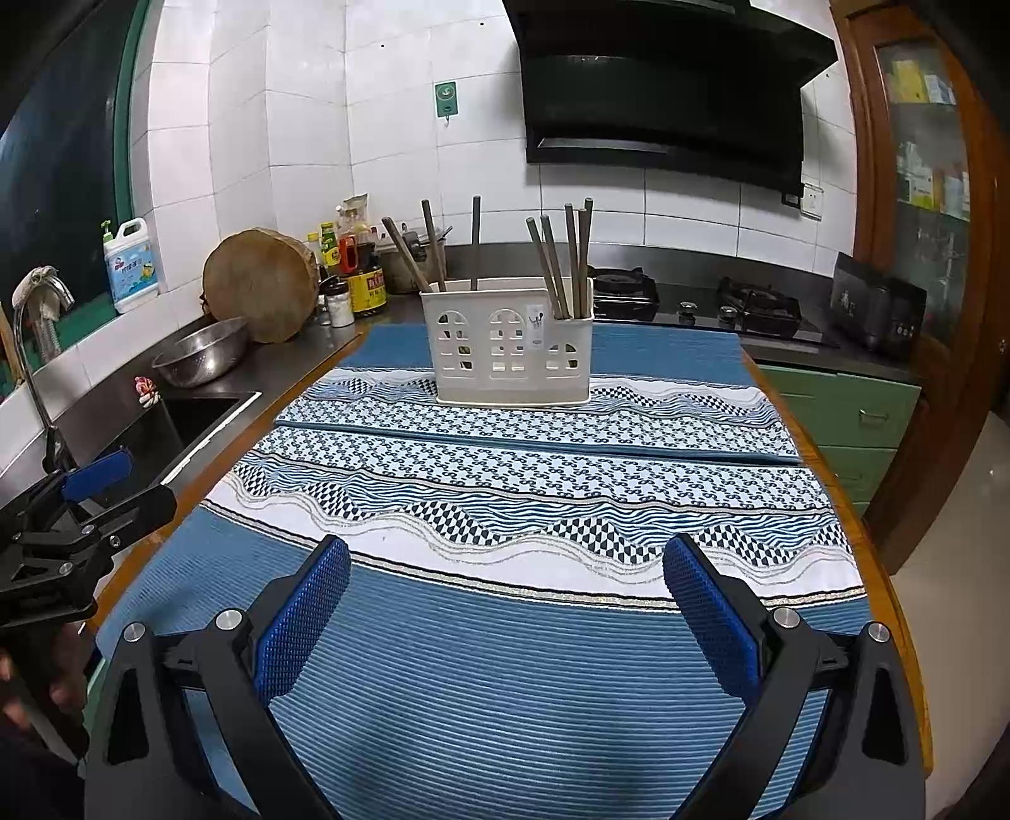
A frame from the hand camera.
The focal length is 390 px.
- estimated width of the white slotted utensil holder at (499,345): 0.19 m.
- depth at the white slotted utensil holder at (499,345): 0.43 m.
